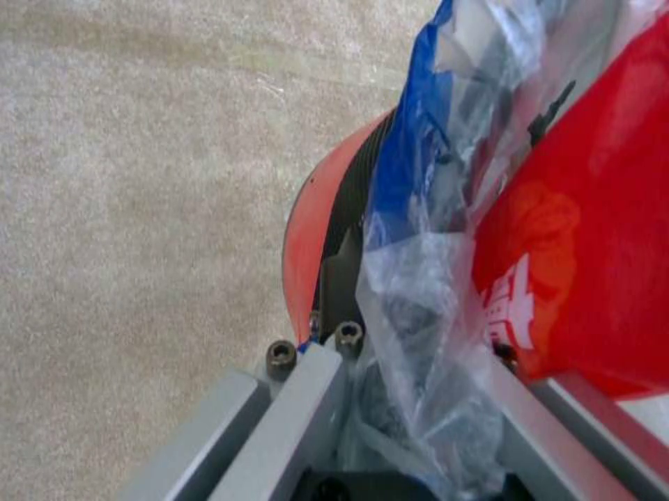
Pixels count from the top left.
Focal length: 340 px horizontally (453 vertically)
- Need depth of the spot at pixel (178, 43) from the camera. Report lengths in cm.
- 57.7 cm
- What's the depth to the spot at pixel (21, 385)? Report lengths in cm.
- 37.9 cm
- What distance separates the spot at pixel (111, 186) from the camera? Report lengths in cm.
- 47.3 cm
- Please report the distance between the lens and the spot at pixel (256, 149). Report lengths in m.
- 0.588 m
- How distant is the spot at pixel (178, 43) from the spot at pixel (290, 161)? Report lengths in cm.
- 24.0 cm
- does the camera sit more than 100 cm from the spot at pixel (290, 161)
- no
